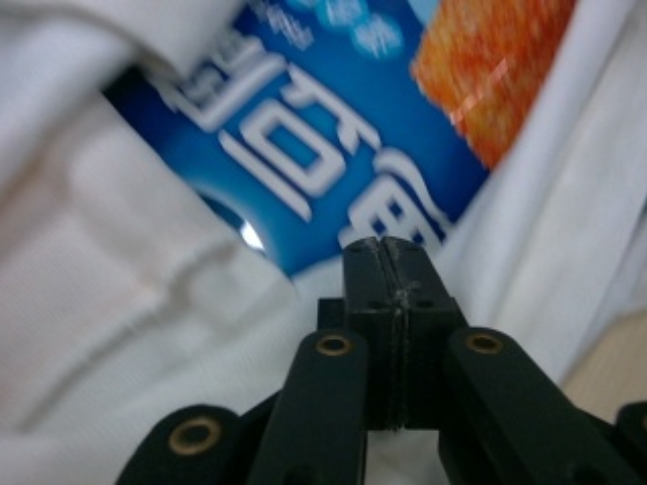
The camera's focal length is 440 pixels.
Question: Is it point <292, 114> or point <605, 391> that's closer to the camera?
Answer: point <292, 114>

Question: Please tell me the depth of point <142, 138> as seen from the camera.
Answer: ~0.140 m

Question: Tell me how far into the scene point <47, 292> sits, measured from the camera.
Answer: ~0.114 m

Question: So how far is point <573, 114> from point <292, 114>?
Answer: ~0.084 m

